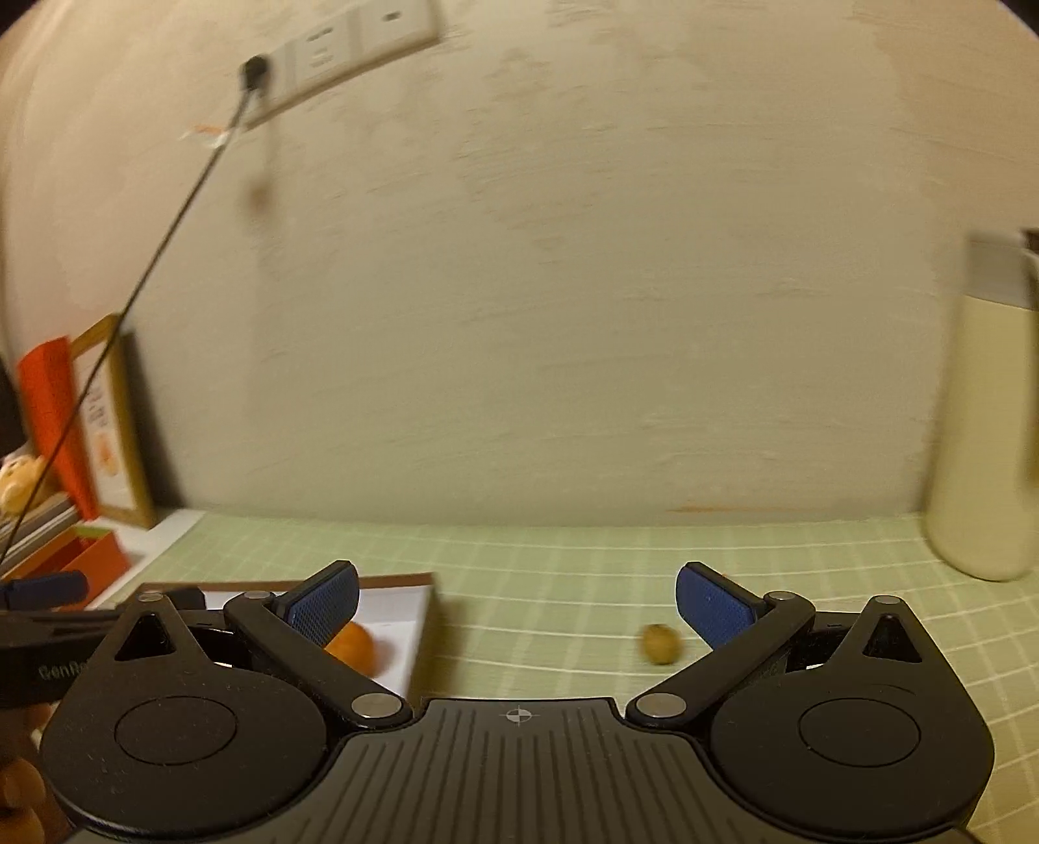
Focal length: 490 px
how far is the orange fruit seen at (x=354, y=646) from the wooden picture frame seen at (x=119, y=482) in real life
About 646 millimeters.
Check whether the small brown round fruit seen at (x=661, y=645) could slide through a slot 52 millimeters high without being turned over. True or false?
True.
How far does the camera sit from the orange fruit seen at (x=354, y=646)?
I'd estimate 298 millimeters.
